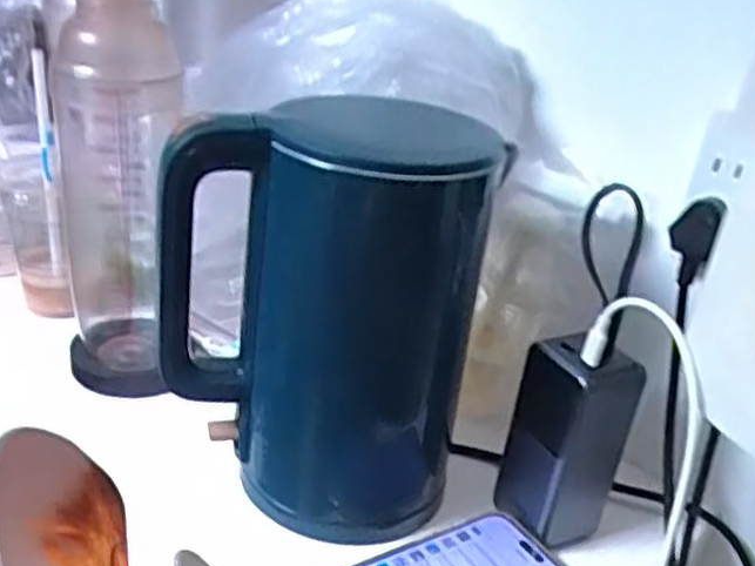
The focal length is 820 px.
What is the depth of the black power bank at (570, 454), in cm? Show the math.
Opposite edges: (616, 350), (551, 549)
Physical span: about 12.8 cm
Apparent span = sqrt((616 - 551)^2 + (549 - 350)^2) = 209 px
Depth = focal length * physical span / apparent span = 820 * 12.8 / 209 = 50.2 cm
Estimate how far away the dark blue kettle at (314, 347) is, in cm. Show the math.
Opposite edges: (334, 94), (334, 543)
Physical span: about 27.6 cm
Apparent span = 543 - 94 = 449 px
Depth = focal length * physical span / apparent span = 820 * 27.6 / 449 = 50.4 cm
